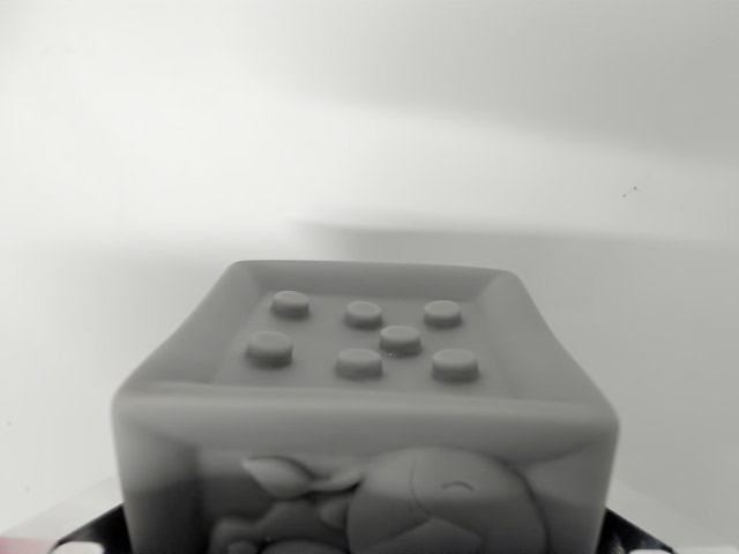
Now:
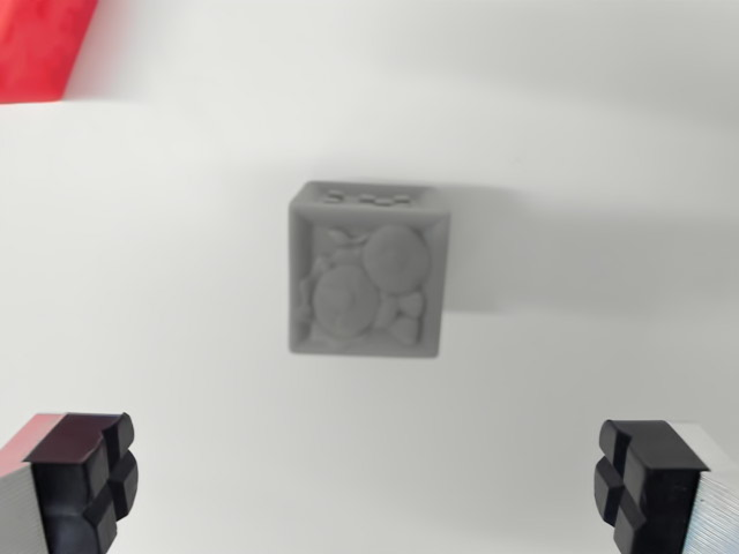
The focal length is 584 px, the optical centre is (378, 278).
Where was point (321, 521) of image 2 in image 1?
out of view
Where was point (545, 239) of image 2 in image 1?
[678, 326]
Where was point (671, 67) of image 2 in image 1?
out of view
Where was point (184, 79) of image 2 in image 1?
[35, 47]
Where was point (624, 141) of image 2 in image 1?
out of view
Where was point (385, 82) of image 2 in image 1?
[402, 52]
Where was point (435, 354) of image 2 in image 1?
out of view
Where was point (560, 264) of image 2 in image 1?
[701, 367]
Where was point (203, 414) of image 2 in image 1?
out of view
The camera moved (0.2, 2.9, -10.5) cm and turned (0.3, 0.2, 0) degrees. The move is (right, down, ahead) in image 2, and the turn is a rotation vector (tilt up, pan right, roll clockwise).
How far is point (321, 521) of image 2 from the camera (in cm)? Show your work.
Match in image 1: out of view, so can't triangulate
Estimated depth: about 28.9 cm
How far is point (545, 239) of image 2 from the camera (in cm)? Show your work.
Match in image 1: (678, 326)
Lens distortion: small
With the camera's turn undone = (678, 326) rotated by (-0.3, -0.2, 0) degrees = (676, 329)
Parallax in x = 676 - 545 = 131 px
Pixels from centre = 676 - 378 = 298 px
Depth = (focal length * move right - pixels from centre * move ahead) / parallax = (584 * 0.2 - 298 * (-10.5)) / 131 = (116.8 - (-3129)) / 131 = 3245.8 / 131 = 24.8 cm
